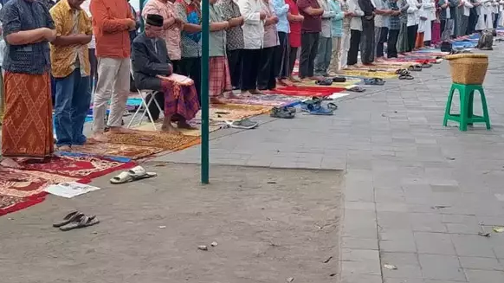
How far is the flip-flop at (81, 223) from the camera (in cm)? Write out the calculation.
Endpoints: (58, 227), (97, 217)
Physical size ≈ 28.6 cm
Apparent size = √((97 − 58)² + (227 − 217)²) = 40 px
Focal length ≈ 760 px
Distance = focal length × physical size ÷ apparent size = 760 × 28.6 ÷ 40 = 543.4 cm
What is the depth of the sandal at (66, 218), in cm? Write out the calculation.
Endpoints: (52, 226), (82, 211)
Physical size ≈ 23.5 cm
Apparent size = √((82 − 52)² + (226 − 211)²) = 34 px
Distance = focal length × physical size ÷ apparent size = 760 × 23.5 ÷ 34 = 525.3 cm
